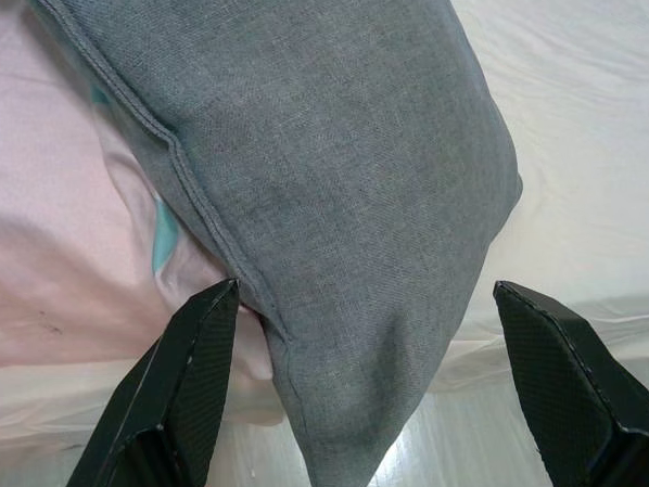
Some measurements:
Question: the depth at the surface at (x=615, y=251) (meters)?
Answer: 0.382 metres.

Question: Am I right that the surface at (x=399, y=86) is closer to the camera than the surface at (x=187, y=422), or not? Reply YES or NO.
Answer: NO.

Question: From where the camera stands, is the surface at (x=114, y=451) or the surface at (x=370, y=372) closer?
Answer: The surface at (x=114, y=451).

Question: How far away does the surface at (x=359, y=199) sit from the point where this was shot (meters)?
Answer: 0.169 metres.

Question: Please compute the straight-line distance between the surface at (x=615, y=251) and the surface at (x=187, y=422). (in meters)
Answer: 0.417 metres.

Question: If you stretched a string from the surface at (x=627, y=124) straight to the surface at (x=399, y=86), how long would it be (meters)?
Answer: 0.404 metres.

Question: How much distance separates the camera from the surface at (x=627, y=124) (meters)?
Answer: 0.455 metres.

